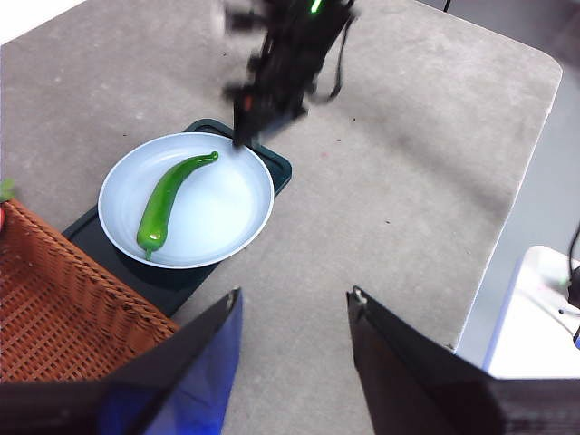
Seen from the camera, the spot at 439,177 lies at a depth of 0.578m.
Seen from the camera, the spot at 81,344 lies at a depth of 0.404m.
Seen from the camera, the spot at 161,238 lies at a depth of 0.458m.
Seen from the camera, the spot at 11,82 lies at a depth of 0.618m.
